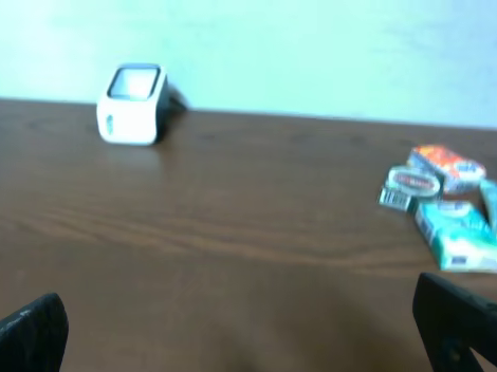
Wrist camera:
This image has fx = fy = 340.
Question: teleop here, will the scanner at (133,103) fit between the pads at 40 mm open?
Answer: No.

